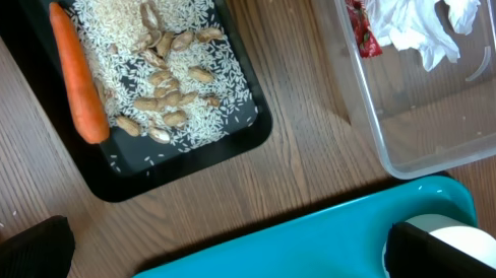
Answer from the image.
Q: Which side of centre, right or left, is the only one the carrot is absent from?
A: right
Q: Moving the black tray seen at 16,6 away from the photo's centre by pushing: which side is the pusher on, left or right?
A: right
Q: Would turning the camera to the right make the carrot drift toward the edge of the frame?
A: yes
